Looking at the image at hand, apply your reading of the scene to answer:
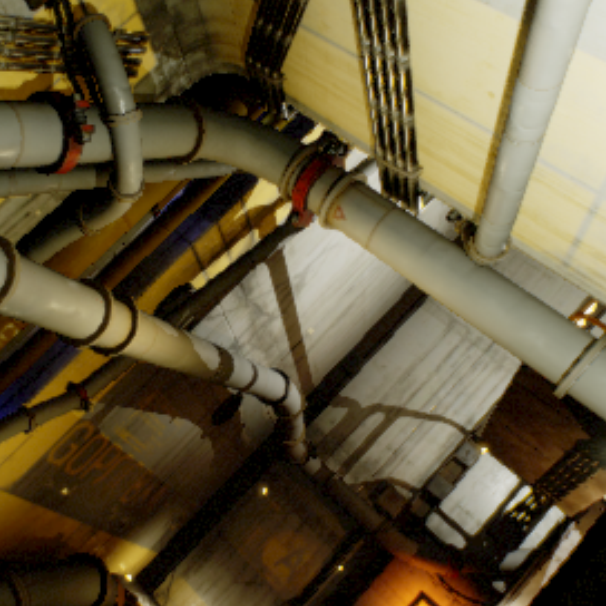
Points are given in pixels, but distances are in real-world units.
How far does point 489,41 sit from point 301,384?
1305 centimetres

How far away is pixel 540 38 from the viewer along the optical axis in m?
3.90

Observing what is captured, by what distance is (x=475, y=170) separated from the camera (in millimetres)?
5720

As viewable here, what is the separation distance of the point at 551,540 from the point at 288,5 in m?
11.8

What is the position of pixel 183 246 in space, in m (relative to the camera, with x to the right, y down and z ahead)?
(-1.62, -0.75, 9.23)

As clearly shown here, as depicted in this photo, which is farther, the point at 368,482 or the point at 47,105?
the point at 368,482

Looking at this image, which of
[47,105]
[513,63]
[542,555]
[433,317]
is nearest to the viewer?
[513,63]

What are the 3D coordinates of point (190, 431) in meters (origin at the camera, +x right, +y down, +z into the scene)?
(-2.21, 2.42, 13.38)

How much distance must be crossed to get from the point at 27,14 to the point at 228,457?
12469mm

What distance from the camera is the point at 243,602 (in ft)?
53.7

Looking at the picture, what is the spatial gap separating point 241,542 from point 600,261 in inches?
525

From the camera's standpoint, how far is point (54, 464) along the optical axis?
32.8ft

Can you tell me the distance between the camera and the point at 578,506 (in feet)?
43.3

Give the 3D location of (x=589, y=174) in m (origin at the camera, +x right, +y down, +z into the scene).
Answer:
(1.80, -0.83, 4.90)

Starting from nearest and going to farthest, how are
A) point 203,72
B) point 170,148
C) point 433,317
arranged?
point 170,148, point 203,72, point 433,317

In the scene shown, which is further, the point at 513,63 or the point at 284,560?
the point at 284,560

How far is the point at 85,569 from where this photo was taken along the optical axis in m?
10.9

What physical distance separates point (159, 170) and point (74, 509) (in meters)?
6.94

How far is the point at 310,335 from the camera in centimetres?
1532

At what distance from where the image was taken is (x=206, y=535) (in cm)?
1701

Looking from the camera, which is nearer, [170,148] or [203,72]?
[170,148]

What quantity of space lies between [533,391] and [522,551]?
6.72 m

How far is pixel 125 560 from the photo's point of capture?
15213 millimetres
